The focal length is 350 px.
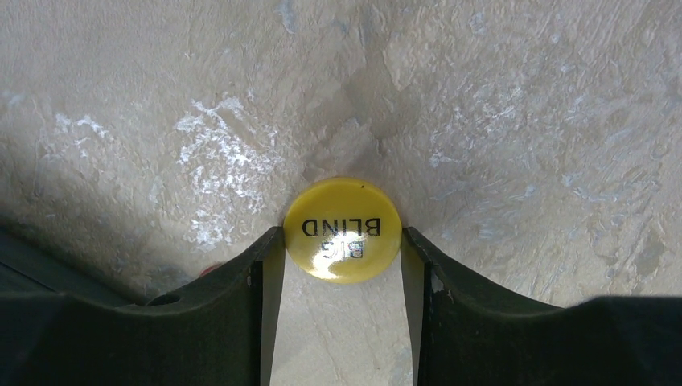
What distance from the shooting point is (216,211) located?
0.149 meters

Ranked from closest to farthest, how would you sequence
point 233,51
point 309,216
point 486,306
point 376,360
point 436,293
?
point 486,306 < point 436,293 < point 233,51 < point 309,216 < point 376,360

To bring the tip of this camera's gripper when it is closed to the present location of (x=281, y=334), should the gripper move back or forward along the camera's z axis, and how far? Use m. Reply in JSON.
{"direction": "forward", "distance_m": 0.030}

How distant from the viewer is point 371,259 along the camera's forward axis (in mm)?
149

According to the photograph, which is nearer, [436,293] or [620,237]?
[436,293]

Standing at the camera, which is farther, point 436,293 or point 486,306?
point 436,293

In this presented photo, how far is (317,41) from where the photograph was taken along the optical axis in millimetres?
120

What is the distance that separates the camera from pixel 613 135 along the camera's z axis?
0.131 m

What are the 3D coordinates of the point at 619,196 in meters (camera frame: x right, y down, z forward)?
(0.112, -0.001, 0.142)

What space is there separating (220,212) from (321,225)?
0.044m

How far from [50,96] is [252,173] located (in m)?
0.079

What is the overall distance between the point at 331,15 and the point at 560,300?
0.162 m

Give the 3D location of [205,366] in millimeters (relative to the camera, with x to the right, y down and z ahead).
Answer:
(-26, 31, 64)

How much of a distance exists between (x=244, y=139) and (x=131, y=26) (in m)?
0.053

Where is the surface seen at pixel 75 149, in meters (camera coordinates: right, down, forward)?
(-0.109, -0.020, 0.138)

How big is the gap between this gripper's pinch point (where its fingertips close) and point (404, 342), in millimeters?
74

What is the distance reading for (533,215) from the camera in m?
0.147

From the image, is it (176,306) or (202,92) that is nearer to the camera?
(176,306)

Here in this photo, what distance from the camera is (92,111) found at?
132 millimetres

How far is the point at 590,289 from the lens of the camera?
163mm

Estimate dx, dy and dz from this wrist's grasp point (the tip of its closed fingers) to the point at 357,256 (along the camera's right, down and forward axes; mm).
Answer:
(6, 9, -1)

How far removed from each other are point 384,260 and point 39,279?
142mm

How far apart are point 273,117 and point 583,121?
116 millimetres

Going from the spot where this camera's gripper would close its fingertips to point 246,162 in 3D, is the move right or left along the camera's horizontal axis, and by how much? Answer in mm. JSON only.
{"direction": "left", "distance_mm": 39}

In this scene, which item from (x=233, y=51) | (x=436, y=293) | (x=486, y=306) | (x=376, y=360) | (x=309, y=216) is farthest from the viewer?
(x=376, y=360)

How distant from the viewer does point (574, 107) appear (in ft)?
0.417

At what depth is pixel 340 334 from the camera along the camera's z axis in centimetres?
17.9
